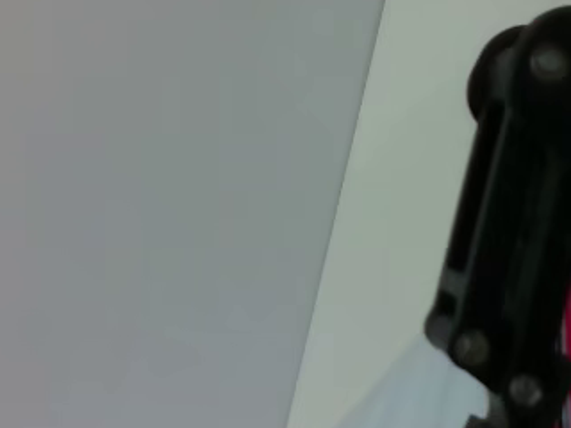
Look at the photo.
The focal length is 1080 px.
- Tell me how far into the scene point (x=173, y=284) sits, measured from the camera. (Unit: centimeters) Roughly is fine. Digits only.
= 51
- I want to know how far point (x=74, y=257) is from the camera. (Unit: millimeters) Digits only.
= 483
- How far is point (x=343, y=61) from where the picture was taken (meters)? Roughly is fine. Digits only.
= 0.62
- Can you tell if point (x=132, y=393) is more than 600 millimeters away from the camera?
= no
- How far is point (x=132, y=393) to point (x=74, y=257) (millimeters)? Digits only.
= 65
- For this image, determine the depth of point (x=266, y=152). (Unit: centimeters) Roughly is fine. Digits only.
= 57
